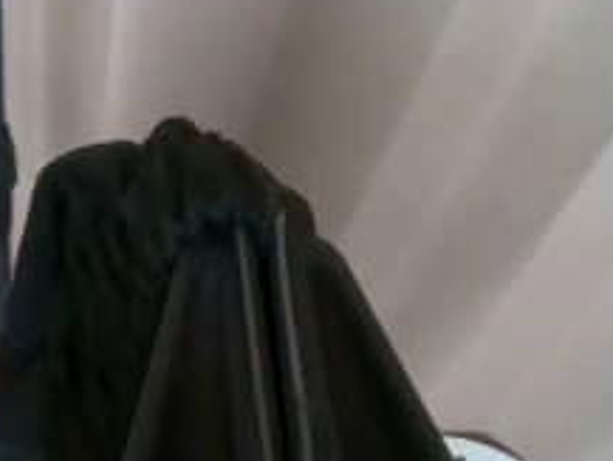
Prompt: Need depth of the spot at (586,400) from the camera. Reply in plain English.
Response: From the viewpoint of this photo, the spot at (586,400) is 972mm away.

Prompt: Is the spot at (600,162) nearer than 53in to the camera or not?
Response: Yes

